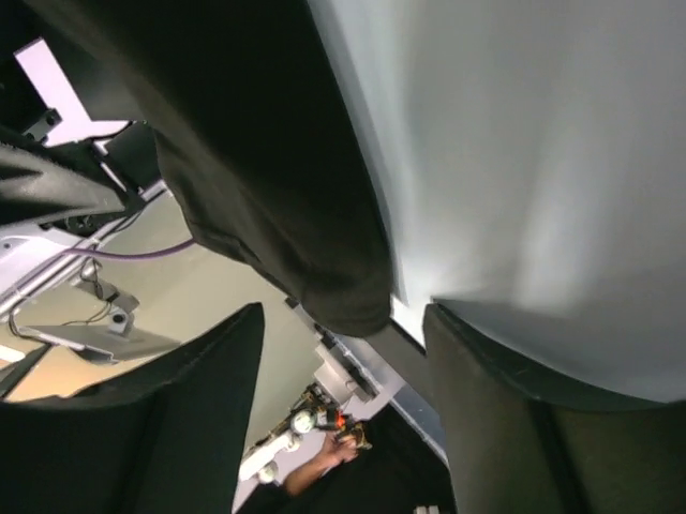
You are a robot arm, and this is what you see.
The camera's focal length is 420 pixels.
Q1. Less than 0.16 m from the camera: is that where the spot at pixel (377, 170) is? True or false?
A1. true

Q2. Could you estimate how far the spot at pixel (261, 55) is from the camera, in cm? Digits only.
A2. 8.2

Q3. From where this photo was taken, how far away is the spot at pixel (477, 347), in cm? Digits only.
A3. 9.8

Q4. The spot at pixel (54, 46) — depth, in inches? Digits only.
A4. 9.8

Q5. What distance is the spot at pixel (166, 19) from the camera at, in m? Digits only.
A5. 0.078

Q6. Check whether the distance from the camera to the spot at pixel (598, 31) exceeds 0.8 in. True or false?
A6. true

